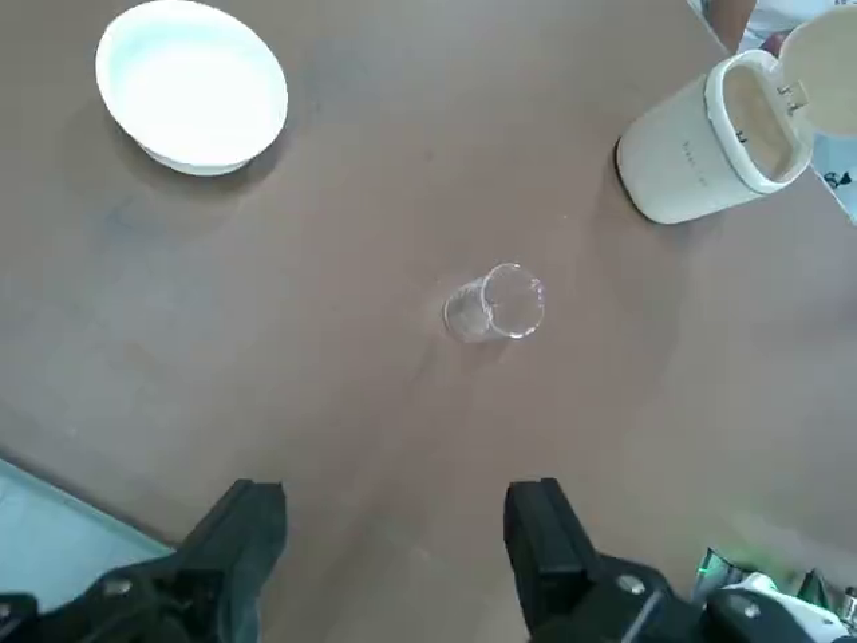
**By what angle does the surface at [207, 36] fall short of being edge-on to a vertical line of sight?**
42 degrees.

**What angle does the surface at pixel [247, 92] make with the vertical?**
58 degrees.

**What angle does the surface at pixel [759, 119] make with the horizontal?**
55 degrees.

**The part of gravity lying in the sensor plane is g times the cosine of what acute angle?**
63 degrees.

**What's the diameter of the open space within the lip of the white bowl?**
10.8cm.

